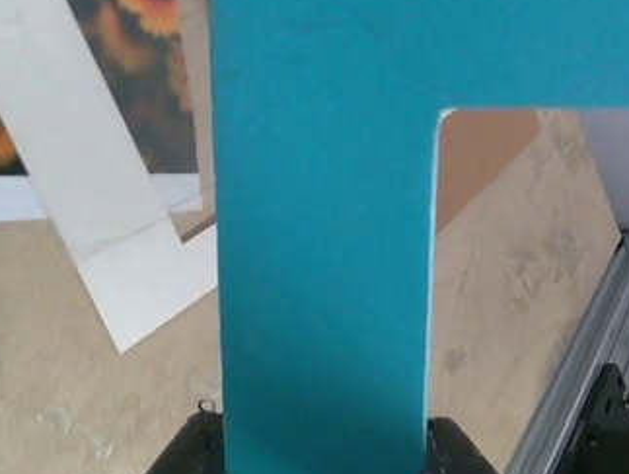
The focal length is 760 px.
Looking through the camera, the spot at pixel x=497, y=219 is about 55.9 centimeters away.
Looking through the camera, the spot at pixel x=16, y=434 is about 27.1 centimeters away.
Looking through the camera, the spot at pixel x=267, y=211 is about 7.5 centimeters away.
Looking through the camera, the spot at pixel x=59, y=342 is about 28.8 centimeters away.
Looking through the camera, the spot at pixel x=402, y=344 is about 7.9 centimeters away.
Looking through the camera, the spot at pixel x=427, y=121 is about 7.3 centimeters away.
